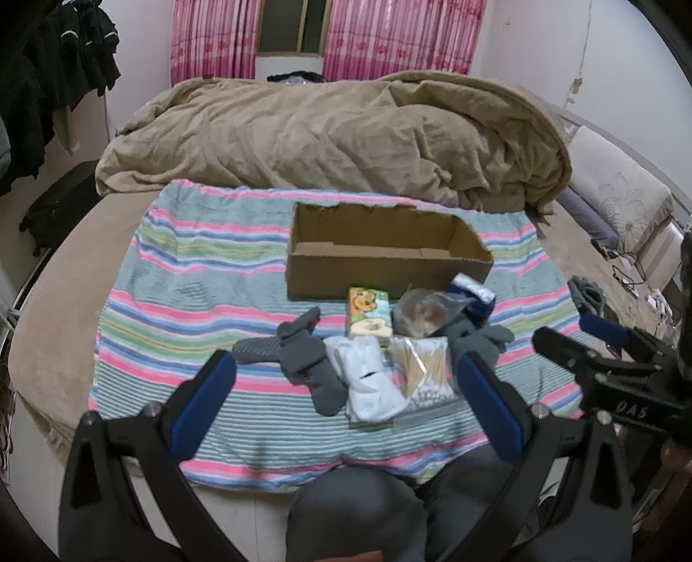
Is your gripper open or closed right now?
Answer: Your gripper is open, with its jaws spread apart.
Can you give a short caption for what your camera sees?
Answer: Small household items and a cardboard box sit on a bed in a bedroom.
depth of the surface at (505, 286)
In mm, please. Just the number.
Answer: 380
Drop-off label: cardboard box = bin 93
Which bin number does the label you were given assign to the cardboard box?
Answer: Bin 93
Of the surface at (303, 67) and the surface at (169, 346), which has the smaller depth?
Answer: surface at (169, 346)
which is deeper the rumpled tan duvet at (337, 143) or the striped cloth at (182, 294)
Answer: rumpled tan duvet
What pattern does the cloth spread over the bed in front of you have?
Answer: Multicoloured stripes
